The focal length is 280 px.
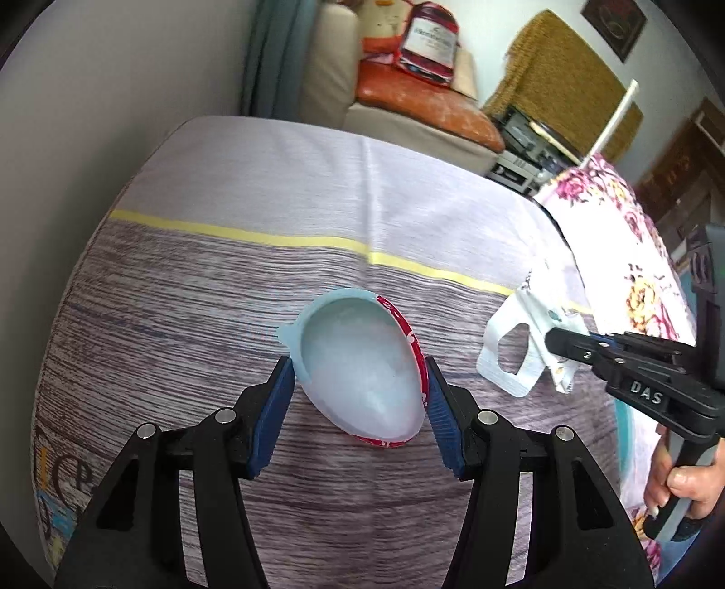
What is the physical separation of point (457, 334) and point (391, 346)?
0.114 meters

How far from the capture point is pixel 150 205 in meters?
0.179

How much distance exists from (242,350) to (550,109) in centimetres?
191.8

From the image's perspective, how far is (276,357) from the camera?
6.11 inches

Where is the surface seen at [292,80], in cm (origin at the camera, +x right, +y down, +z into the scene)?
(-18.5, -64.7, 64.1)

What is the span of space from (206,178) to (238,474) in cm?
23.9

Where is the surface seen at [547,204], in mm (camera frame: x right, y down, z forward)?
(556, -262, 631)

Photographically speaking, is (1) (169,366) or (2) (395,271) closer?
(1) (169,366)

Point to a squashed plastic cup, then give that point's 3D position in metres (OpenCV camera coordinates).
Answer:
[363, 367], at (0.003, 0.029, 0.110)

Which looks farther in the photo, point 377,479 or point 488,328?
point 488,328

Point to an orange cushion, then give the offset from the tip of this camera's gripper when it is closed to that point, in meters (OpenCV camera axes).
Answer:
(422, 100), offset (0.237, -0.718, 0.652)

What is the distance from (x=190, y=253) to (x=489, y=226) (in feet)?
1.004

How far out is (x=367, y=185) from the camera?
25.9 centimetres

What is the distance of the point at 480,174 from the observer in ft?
3.294

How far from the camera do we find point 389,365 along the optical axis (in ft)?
0.354

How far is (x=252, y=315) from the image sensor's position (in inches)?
6.49

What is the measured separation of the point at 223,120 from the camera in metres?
0.264

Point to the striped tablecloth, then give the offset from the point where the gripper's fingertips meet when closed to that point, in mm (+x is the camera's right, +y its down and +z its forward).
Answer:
[227, 317], offset (-79, -21, 29)

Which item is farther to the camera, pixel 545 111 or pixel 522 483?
pixel 545 111

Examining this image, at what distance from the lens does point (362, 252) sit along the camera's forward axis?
0.688 feet

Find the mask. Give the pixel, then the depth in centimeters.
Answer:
(521, 349), 21.5 centimeters

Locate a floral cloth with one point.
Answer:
(635, 236)
